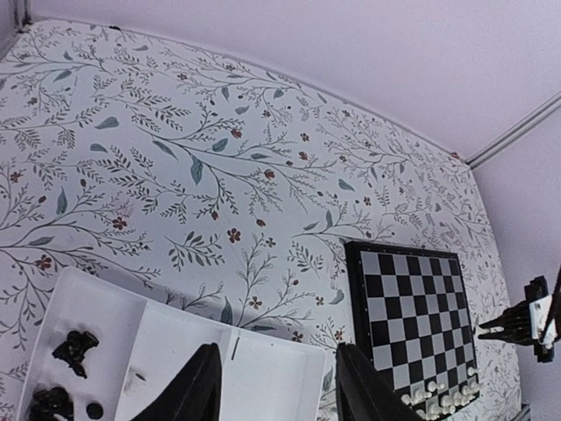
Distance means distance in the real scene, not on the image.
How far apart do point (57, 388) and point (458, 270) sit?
0.614 m

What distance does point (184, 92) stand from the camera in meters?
0.395

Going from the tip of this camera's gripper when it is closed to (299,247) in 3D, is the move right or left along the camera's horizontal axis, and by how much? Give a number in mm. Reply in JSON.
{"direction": "right", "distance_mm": 26}

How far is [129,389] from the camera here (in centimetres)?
21.2

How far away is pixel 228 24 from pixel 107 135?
0.285 meters

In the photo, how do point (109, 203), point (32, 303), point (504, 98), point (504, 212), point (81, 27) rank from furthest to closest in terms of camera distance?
point (504, 212) → point (504, 98) → point (81, 27) → point (109, 203) → point (32, 303)

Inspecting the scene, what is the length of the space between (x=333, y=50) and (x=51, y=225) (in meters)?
0.518

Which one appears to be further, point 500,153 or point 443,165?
point 500,153

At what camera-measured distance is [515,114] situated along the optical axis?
61.4 centimetres

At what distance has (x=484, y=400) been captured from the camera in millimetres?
399

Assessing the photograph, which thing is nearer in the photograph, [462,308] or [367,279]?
[367,279]

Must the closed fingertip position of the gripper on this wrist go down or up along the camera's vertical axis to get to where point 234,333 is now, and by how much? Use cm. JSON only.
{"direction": "down", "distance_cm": 7.7}

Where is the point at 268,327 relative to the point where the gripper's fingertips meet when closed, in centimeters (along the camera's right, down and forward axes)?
(-1.0, 7.8, 21.0)

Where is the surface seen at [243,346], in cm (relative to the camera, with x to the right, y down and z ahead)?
(-3.5, 14.3, 28.0)

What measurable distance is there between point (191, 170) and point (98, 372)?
243 mm

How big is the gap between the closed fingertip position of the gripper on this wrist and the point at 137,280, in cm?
22.0

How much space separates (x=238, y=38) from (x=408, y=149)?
420mm

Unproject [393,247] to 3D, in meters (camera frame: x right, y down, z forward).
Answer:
(0.172, 0.062, 0.422)

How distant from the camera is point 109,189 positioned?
288mm

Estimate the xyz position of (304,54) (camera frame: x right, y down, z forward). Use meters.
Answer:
(0.049, -0.280, 0.505)

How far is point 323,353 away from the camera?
27.9cm

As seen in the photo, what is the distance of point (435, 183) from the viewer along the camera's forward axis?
23.82 inches

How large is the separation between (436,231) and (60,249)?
599mm

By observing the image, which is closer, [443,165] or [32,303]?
[32,303]

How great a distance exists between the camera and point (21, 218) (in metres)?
0.227

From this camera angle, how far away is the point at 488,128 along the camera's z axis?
2.211ft

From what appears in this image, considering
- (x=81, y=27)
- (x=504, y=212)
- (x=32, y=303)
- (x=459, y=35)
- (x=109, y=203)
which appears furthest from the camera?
(x=504, y=212)
